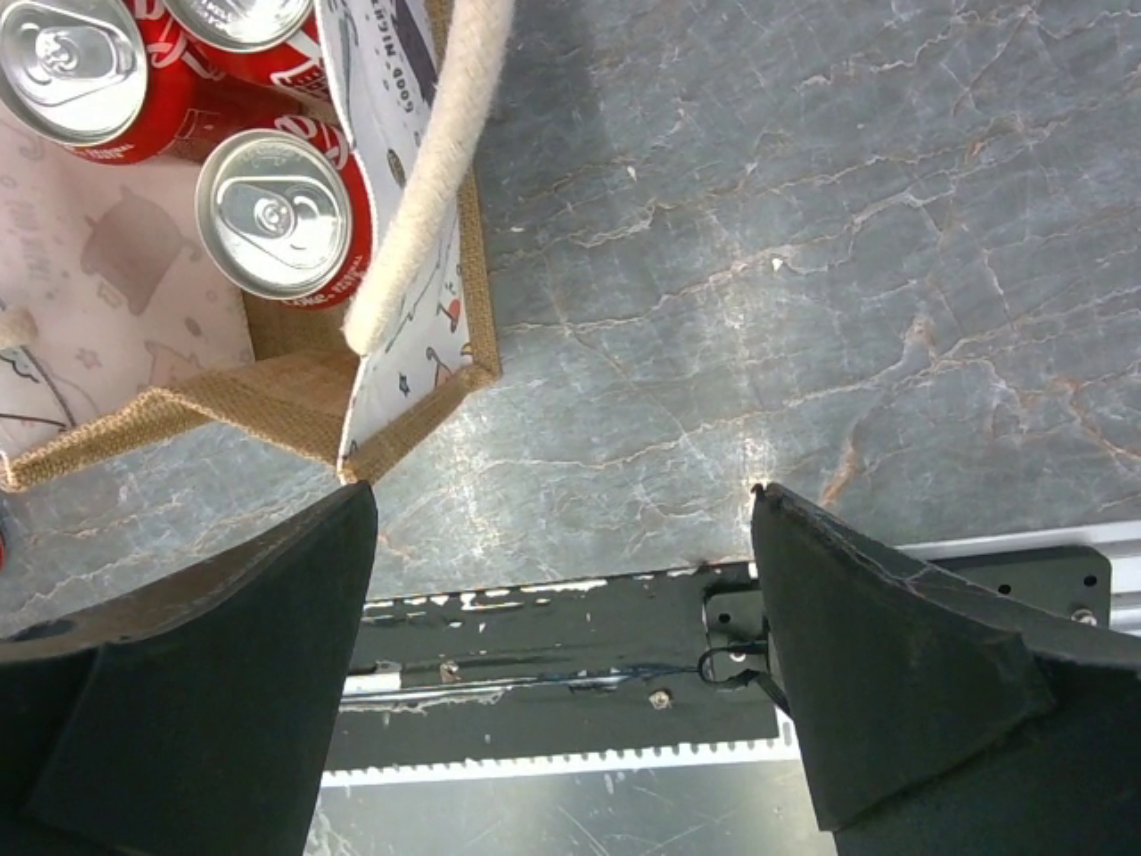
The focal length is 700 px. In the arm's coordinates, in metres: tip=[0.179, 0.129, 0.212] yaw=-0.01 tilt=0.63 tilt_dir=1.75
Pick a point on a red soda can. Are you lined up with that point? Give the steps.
Red soda can: pixel (262, 43)
Going straight down, the gripper lands at: (620, 356)
Gap right in the image ≈ -0.104 m
Gap up in the image ≈ 0.114 m
Image right, in the arm's axes = (cos(yaw), sin(yaw)) = (cos(-0.01), sin(-0.01)) = (1.000, -0.010)
Image up, in the arm's axes = (-sin(yaw), cos(yaw)) = (0.010, 1.000)
Move = gap right × image right + gap up × image up = -0.104 × (1.000, -0.010) + 0.114 × (0.010, 1.000) = (-0.103, 0.115) m
Goal = tip + move = (0.179, 0.129) + (-0.103, 0.115) = (0.076, 0.244) m
Distance to move = √((-0.103)² + 0.115²) = 0.154 m
Lined up (within 0.02 m)? 0.154 ≥ 0.02, so no
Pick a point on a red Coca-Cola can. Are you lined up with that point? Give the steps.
Red Coca-Cola can: pixel (282, 195)
Going straight down, the gripper lands at: (620, 356)
Gap right in the image ≈ -0.104 m
Gap up in the image ≈ 0.069 m
Image right, in the arm's axes = (cos(yaw), sin(yaw)) = (cos(-0.01), sin(-0.01)) = (1.000, -0.010)
Image up, in the arm's axes = (-sin(yaw), cos(yaw)) = (0.010, 1.000)
Move = gap right × image right + gap up × image up = -0.104 × (1.000, -0.010) + 0.069 × (0.010, 1.000) = (-0.103, 0.070) m
Goal = tip + move = (0.179, 0.129) + (-0.103, 0.070) = (0.076, 0.199) m
Distance to move = √((-0.103)² + 0.070²) = 0.125 m
Lined up (within 0.02 m)? 0.125 ≥ 0.02, so no
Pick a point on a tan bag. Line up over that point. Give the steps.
Tan bag: pixel (291, 400)
Going straight down, the gripper lands at: (620, 356)
Gap right in the image ≈ -0.102 m
Gap up in the image ≈ 0.004 m
Image right, in the arm's axes = (cos(yaw), sin(yaw)) = (cos(-0.01), sin(-0.01)) = (1.000, -0.010)
Image up, in the arm's axes = (-sin(yaw), cos(yaw)) = (0.010, 1.000)
Move = gap right × image right + gap up × image up = -0.102 × (1.000, -0.010) + 0.004 × (0.010, 1.000) = (-0.102, 0.005) m
Goal = tip + move = (0.179, 0.129) + (-0.102, 0.005) = (0.077, 0.134) m
Distance to move = √((-0.102)² + 0.005²) = 0.102 m
Lined up to begin with (within 0.02 m)? 0.102 ≥ 0.02, so no
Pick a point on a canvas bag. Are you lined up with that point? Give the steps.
Canvas bag: pixel (104, 259)
Going straight down, the gripper lands at: (620, 356)
Gap right in the image ≈ -0.206 m
Gap up in the image ≈ 0.048 m
Image right, in the arm's axes = (cos(yaw), sin(yaw)) = (cos(-0.01), sin(-0.01)) = (1.000, -0.010)
Image up, in the arm's axes = (-sin(yaw), cos(yaw)) = (0.010, 1.000)
Move = gap right × image right + gap up × image up = -0.206 × (1.000, -0.010) + 0.048 × (0.010, 1.000) = (-0.206, 0.050) m
Goal = tip + move = (0.179, 0.129) + (-0.206, 0.050) = (-0.027, 0.179) m
Distance to move = √((-0.206)² + 0.050²) = 0.212 m
Lined up (within 0.02 m)? 0.212 ≥ 0.02, so no
